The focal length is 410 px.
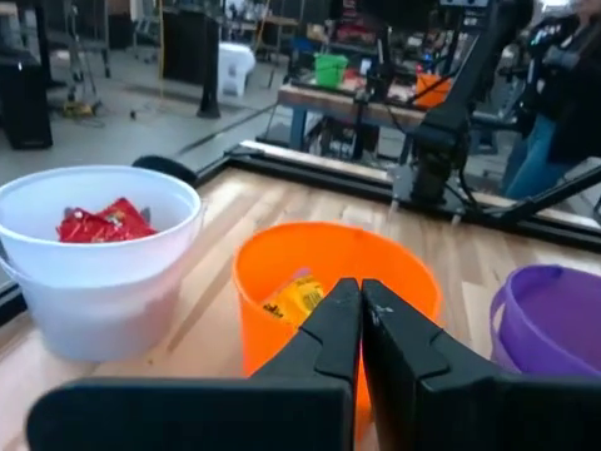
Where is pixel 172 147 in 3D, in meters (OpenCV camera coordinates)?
(-1.050, -0.643, 3.411)

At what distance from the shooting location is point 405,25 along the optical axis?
37.9 centimetres

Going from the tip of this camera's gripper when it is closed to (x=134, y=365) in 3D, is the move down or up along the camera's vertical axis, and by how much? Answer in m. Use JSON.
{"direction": "down", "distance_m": 0.092}

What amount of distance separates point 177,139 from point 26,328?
344.2cm

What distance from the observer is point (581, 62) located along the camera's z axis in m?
1.609

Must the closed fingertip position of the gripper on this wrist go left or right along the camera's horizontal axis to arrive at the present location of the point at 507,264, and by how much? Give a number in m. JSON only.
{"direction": "right", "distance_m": 0.284}

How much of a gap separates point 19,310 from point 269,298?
0.225m

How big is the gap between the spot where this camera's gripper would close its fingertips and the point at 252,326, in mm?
150

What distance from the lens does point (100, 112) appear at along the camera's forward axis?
3956 millimetres

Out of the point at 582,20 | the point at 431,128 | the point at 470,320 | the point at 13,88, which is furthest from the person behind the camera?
the point at 13,88

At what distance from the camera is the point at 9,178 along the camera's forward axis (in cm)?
257.2

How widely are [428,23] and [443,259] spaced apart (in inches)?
12.16

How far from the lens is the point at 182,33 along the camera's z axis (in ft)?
14.847

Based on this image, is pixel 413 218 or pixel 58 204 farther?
pixel 413 218

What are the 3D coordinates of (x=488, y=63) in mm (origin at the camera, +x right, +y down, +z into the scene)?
(310, -266, 646)

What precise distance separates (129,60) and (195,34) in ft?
4.343

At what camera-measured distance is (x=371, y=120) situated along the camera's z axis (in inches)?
66.22

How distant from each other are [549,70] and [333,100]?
3.038ft

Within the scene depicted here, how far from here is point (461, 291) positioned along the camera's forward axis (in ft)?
1.616

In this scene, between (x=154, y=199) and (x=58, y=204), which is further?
(x=154, y=199)

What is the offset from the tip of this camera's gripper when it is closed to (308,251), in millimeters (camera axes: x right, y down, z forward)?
(-10, 2, 243)

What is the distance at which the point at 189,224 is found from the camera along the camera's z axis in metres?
0.318

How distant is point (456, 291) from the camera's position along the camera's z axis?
1.610ft

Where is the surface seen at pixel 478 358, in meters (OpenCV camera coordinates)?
(0.029, 0.021, 0.063)

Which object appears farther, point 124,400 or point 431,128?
point 431,128

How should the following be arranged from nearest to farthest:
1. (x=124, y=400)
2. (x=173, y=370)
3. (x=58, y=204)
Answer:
(x=124, y=400)
(x=173, y=370)
(x=58, y=204)

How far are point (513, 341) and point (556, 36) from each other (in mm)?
1816
